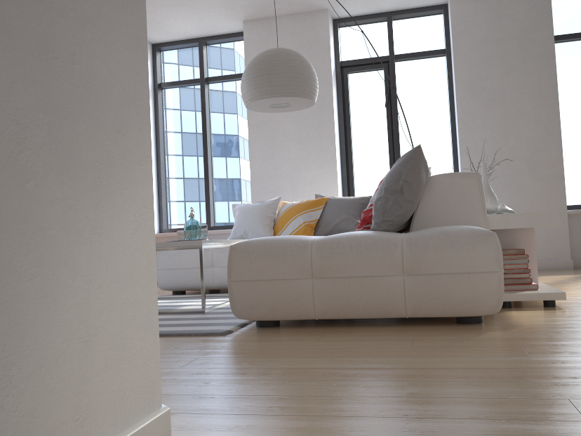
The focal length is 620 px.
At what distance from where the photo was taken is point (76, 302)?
0.91m

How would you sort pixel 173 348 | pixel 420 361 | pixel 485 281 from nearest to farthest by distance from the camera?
1. pixel 420 361
2. pixel 173 348
3. pixel 485 281

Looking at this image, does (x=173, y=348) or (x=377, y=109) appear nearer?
(x=173, y=348)

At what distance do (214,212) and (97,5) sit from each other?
6.68 meters

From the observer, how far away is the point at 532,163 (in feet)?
21.2

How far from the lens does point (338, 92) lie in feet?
23.8

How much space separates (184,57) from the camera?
7.82 metres

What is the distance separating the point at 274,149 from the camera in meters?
7.05

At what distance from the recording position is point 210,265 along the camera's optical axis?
5.24 metres

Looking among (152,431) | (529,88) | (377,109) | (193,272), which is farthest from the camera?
(377,109)

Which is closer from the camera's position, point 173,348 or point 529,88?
point 173,348

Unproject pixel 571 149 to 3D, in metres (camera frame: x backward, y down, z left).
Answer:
(-6.83, -0.74, -3.03)

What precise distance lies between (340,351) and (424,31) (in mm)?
5752

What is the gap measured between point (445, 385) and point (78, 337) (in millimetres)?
1084

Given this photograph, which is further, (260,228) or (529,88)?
(529,88)

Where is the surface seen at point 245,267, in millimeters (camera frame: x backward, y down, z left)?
(-2934, 235, 214)

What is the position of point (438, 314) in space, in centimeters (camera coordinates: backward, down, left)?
(-277, 43, -65)

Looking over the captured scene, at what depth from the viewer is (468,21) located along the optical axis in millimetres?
6646

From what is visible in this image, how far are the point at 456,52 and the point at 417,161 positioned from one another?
13.2 feet

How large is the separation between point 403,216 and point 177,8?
4.52 meters

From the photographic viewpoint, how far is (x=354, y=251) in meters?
2.84

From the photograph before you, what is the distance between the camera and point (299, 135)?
275 inches

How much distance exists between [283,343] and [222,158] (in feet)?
17.7
